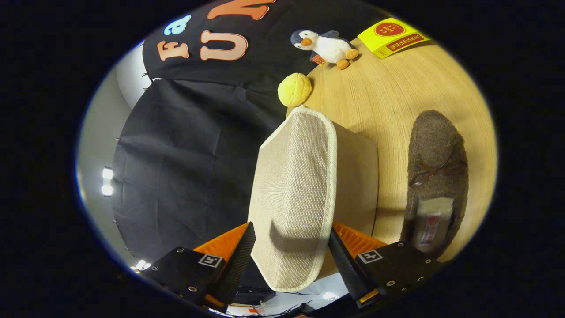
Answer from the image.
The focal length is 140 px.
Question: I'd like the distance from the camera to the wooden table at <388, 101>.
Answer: 9 in

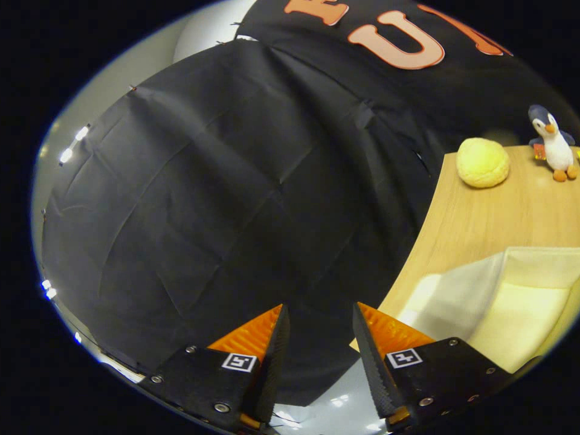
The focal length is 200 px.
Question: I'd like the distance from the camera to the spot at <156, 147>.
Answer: 25 in

